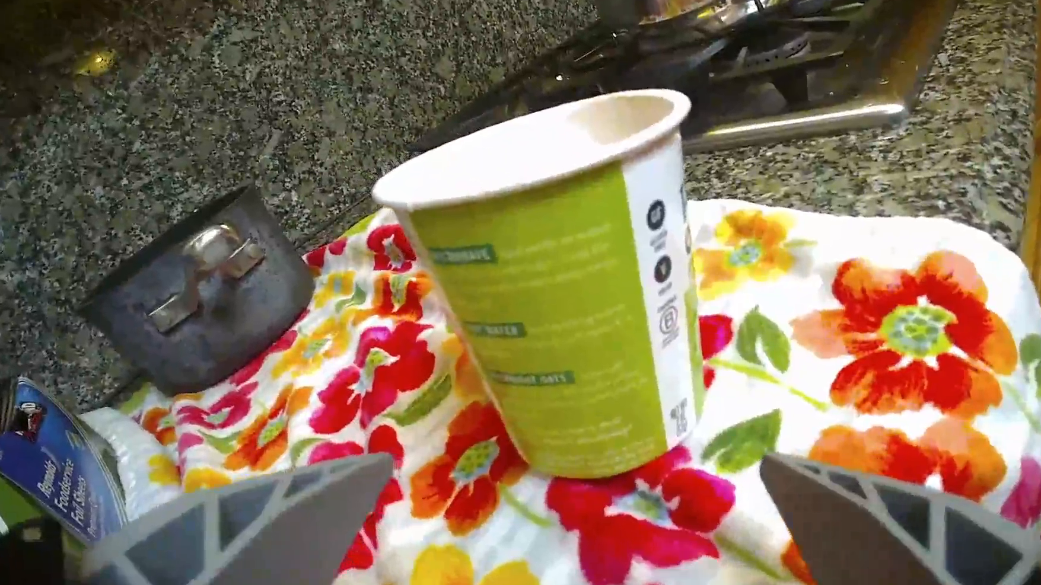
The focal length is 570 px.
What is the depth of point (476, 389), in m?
0.246
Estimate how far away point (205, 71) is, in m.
0.528
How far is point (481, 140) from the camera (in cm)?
18.8
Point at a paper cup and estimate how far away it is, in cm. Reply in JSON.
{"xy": [546, 219], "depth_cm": 12.3}
